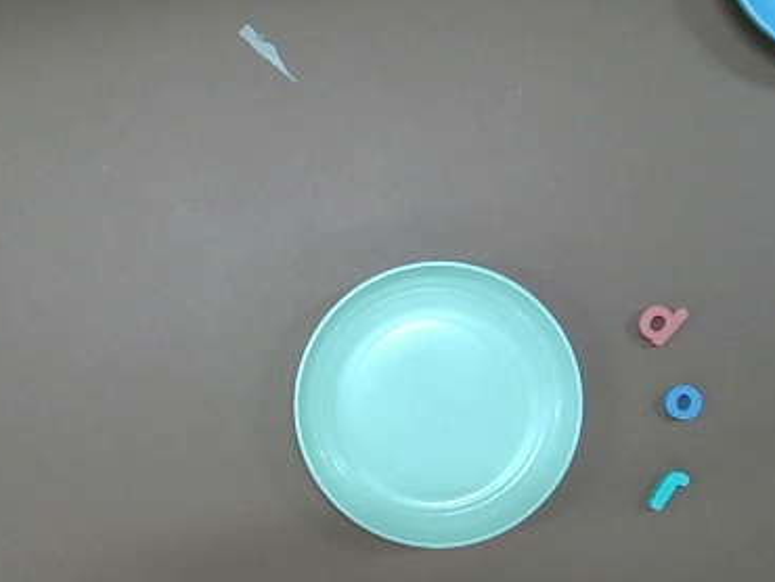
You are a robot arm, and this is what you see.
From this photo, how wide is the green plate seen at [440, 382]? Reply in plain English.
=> From the image, the width of the green plate seen at [440, 382] is estimated at 19.5 cm.
